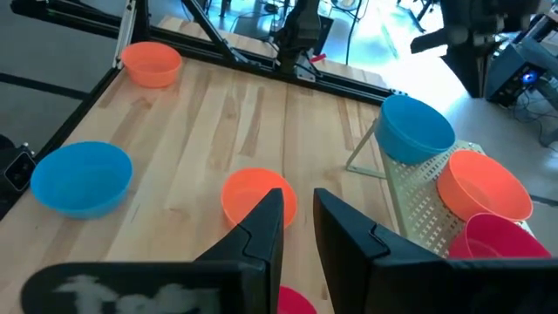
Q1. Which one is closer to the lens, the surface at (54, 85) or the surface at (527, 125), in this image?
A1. The surface at (54, 85).

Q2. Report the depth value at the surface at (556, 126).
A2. 3.15 meters.

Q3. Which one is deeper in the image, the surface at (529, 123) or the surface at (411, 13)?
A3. The surface at (411, 13).

